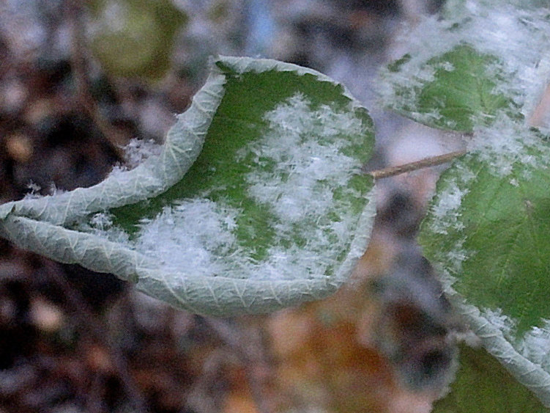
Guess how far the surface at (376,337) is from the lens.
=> 17.1 inches
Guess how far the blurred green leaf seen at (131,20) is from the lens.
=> 14.6 inches
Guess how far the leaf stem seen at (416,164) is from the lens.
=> 8.0 inches
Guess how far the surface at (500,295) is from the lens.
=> 7.6 inches
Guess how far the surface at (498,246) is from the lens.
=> 7.7 inches
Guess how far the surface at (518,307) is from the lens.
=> 7.6 inches
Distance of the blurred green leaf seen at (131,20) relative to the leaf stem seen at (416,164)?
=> 7.9 inches
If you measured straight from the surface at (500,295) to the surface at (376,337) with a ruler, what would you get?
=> 9.6 inches
